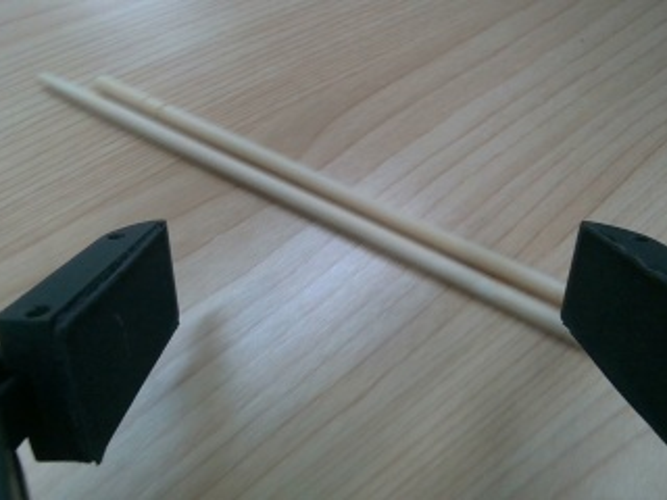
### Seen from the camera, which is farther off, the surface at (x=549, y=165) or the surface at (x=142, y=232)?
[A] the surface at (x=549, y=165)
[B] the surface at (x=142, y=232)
A

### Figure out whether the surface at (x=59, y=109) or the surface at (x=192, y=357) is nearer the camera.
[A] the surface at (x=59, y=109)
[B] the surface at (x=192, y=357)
B

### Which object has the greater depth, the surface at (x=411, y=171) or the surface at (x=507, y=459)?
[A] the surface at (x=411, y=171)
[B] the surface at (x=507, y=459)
A

